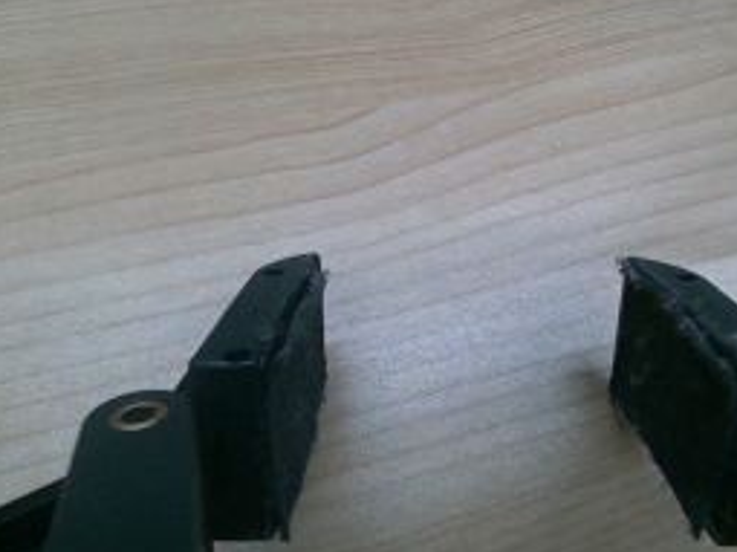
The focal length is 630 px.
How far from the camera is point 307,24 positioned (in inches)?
6.17

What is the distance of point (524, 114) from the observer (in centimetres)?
13.9

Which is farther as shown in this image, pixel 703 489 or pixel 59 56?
pixel 59 56

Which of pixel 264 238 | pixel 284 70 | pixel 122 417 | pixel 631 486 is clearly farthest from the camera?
pixel 284 70

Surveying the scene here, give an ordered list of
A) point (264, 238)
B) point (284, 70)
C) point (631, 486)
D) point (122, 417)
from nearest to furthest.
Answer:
1. point (122, 417)
2. point (631, 486)
3. point (264, 238)
4. point (284, 70)

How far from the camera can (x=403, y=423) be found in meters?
0.105

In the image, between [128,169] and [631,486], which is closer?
[631,486]

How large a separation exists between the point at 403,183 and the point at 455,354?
0.039 metres

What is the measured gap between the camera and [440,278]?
0.388ft

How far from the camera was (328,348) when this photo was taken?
112mm

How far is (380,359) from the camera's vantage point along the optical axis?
11.1 centimetres

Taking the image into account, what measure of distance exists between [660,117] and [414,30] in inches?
2.46

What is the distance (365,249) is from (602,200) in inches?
1.97

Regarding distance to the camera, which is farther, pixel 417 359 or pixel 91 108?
pixel 91 108

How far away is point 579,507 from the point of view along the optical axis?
0.316 feet

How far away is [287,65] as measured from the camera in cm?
15.0

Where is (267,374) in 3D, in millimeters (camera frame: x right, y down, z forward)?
(-11, 11, 69)

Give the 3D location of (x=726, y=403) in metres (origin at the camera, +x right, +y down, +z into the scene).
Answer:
(0.039, 0.014, 0.065)

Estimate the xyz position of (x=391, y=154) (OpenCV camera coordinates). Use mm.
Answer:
(5, -26, 134)

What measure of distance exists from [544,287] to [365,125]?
0.177 ft

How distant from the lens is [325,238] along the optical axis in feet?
0.407
